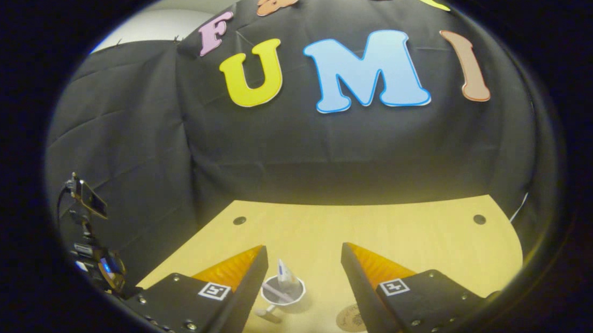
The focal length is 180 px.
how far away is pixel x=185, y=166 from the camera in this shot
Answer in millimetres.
From the lens, pixel x=185, y=166 is about 827 mm away.
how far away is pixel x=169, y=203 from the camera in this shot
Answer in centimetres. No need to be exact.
Pixel x=169, y=203 sits 70 cm from the camera.
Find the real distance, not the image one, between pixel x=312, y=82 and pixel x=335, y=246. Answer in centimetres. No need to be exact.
A string stretched from pixel x=312, y=82 to pixel x=335, y=246 would measure 59 cm.
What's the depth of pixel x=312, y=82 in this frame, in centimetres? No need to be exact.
Looking through the camera, pixel x=312, y=82 is about 53 cm away.
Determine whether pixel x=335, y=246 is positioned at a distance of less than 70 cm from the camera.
Yes
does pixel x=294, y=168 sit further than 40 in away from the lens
No
